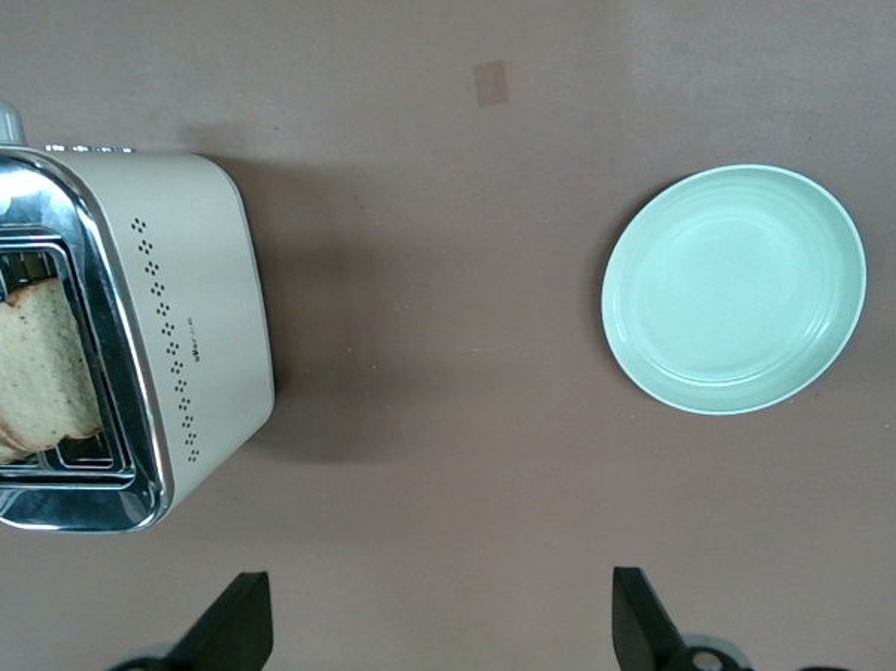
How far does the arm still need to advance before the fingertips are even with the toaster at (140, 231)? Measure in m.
Projected onto the approach axis, the distance from the fingertips to the toaster at (140, 231) comes to 0.198 metres.
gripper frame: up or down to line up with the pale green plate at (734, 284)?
In the end effector's frame, pointing straight at the pale green plate at (734, 284) requires the gripper to move up.
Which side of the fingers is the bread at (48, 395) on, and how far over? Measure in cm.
The TCP must translate sideways to align with the bread at (48, 395), by 25.3 centimetres to the left.
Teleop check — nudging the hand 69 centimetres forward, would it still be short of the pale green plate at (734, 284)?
nope
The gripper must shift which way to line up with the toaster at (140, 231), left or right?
From the hand's current position, the toaster at (140, 231) is to the left.
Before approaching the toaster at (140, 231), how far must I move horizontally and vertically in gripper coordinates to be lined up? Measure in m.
To line the gripper up with the toaster at (140, 231) in its own frame, it should move 0.199 metres to the left and 0.126 metres up.
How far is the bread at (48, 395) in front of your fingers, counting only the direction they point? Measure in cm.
Along where the gripper points, the separation between its tips and the bread at (48, 395) is 18.5 centimetres.
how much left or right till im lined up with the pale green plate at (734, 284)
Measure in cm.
Measured sideways from the fingers, the position of the pale green plate at (734, 284) is 21.2 centimetres to the right.
